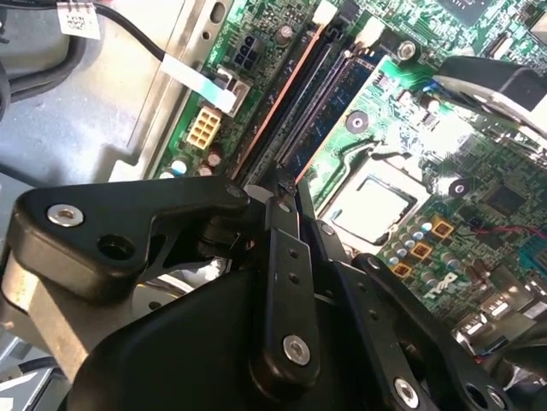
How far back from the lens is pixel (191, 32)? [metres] roughly 0.167 m
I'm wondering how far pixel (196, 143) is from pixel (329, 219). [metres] roughly 0.088 m
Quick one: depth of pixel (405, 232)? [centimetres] roughly 20.5 cm
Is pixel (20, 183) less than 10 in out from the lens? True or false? true
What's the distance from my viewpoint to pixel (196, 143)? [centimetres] roughly 16.8 cm
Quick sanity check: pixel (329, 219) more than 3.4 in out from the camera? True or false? true
